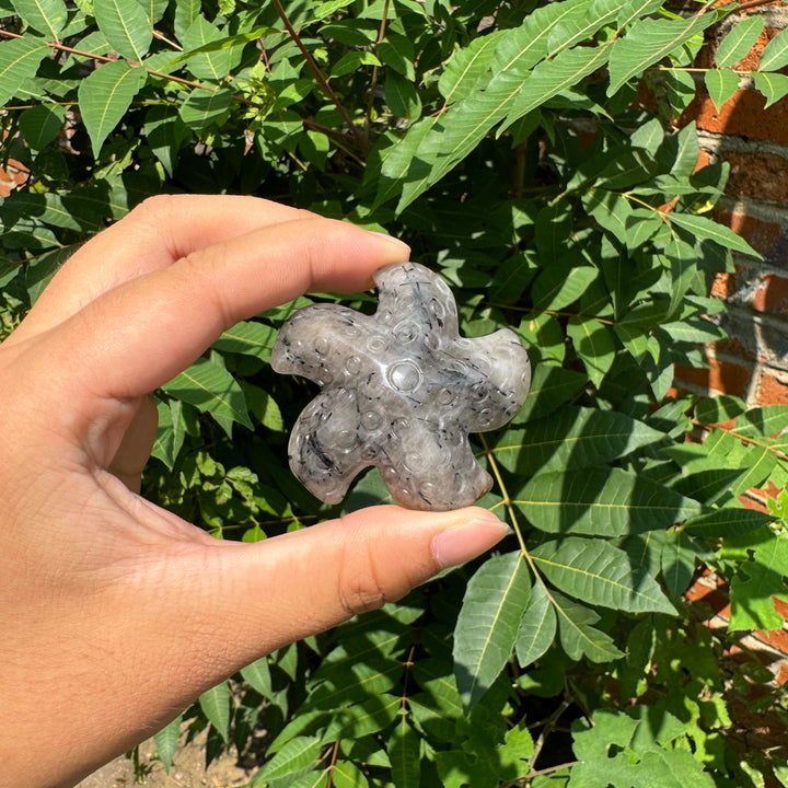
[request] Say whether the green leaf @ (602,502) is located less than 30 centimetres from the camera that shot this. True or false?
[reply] false
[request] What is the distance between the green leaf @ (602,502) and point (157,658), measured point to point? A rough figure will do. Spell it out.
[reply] nineteen centimetres
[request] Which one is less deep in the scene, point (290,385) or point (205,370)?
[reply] point (205,370)
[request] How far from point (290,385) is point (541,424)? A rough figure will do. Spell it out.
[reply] fifteen centimetres
